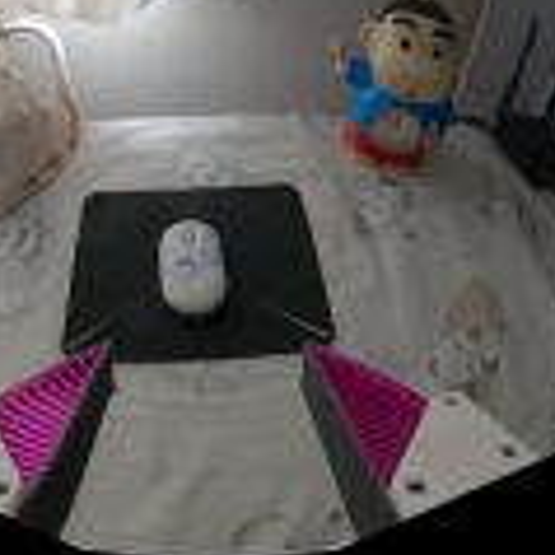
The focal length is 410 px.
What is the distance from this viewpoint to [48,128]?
40.8 centimetres

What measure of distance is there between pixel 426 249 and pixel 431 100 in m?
0.168

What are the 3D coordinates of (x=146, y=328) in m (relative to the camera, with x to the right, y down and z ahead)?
(-0.116, 0.050, 0.358)

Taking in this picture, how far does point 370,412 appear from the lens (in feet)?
0.381

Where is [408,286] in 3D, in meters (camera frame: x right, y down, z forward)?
(0.141, 0.014, 0.427)

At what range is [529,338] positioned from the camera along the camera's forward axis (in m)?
0.412

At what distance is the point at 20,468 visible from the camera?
7.4 centimetres

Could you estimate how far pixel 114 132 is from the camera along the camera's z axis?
487 millimetres

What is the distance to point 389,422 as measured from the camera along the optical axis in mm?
109

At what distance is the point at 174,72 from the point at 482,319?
26.11 inches

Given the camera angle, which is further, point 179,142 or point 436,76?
point 179,142

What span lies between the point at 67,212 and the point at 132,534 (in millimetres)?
344

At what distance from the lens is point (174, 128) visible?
1.661ft

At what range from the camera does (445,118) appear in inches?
17.74

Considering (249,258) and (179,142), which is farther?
(179,142)

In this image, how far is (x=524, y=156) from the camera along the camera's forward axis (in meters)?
0.558

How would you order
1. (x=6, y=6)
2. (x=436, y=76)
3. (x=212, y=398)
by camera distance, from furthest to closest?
(x=6, y=6)
(x=436, y=76)
(x=212, y=398)

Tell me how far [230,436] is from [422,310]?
0.229 meters

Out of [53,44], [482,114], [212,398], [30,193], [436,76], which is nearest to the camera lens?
[212,398]

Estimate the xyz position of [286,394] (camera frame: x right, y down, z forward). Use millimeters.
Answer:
(11, 103, 351)

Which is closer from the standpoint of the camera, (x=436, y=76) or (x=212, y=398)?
(x=212, y=398)

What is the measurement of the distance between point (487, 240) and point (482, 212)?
4.8 cm

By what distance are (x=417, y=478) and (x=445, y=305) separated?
372 millimetres
